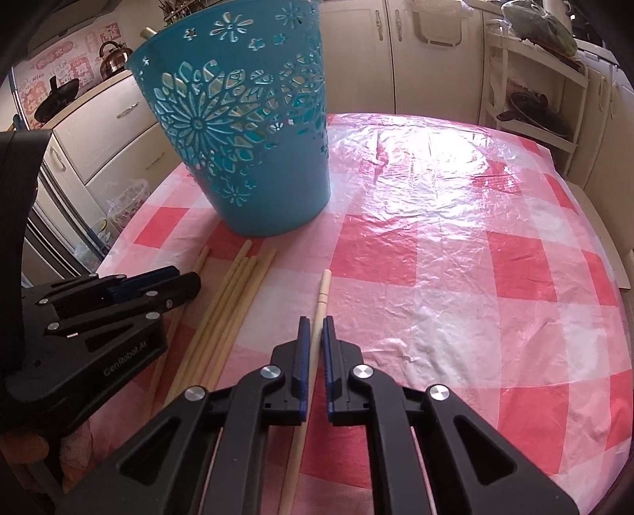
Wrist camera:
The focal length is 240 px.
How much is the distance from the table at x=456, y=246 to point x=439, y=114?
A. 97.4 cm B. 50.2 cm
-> A. 97.4 cm
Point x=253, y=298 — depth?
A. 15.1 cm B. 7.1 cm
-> A. 15.1 cm
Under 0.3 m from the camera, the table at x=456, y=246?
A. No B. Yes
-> B. Yes
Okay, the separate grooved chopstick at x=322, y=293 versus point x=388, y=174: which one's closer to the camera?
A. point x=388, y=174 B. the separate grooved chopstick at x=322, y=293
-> B. the separate grooved chopstick at x=322, y=293
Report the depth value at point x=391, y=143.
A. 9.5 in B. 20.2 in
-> A. 9.5 in
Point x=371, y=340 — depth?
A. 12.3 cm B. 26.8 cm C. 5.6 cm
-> A. 12.3 cm
